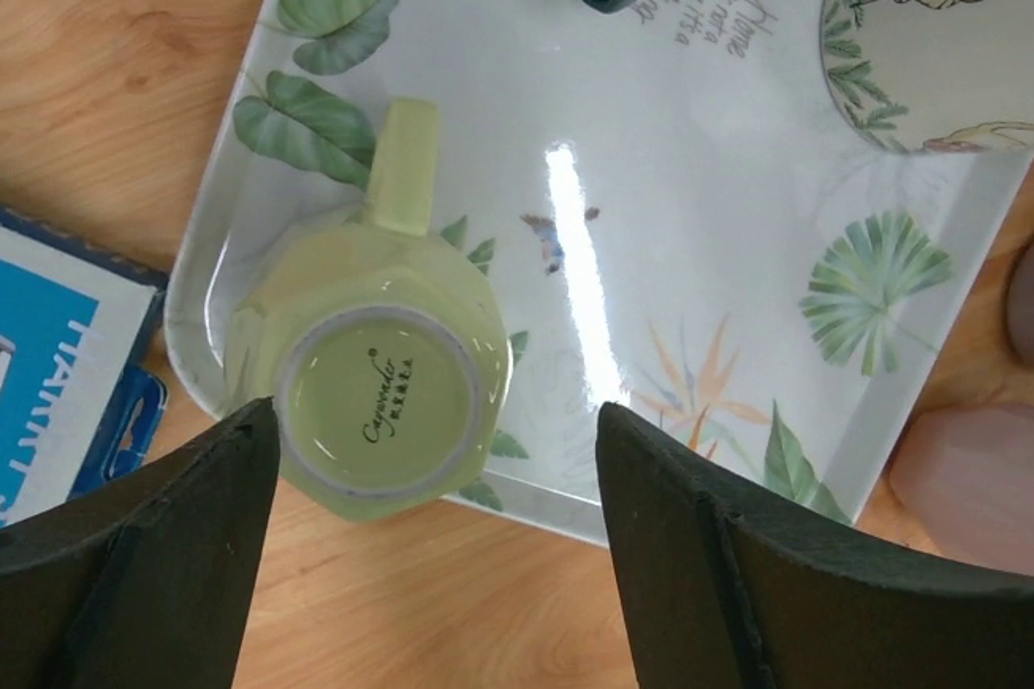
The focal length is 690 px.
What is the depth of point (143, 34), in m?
0.238
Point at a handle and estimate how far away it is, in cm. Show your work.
Position in the image: (399, 195)
Opposite edges: (374, 161), (434, 170)
Span in pixels = sqrt((434 - 374)^2 + (170 - 161)^2) = 61 px
True span: about 1.6 cm
Depth = focal length * true span / span in pixels = 690 * 1.6 / 61 = 18.1 cm
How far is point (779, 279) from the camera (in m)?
0.291
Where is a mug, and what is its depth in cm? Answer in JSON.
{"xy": [368, 341], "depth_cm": 14.8}
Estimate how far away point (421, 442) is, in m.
0.154
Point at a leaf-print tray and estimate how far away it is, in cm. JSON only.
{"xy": [726, 255], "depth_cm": 28.4}
